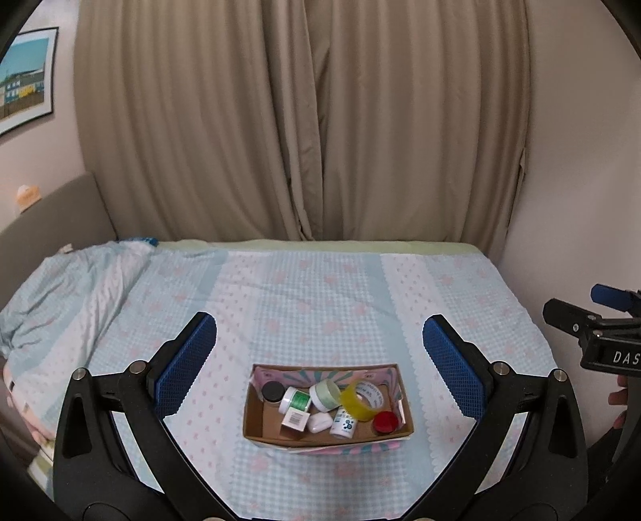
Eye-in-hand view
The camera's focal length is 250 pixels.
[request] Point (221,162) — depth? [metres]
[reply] 0.875 m.
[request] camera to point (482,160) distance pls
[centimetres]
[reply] 84.6 cm.
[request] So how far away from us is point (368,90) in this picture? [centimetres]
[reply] 74.7 cm.
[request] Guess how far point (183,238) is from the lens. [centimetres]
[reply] 107.2 cm.
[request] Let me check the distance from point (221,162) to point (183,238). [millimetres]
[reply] 448 mm.
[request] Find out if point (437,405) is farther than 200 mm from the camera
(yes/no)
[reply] Yes.
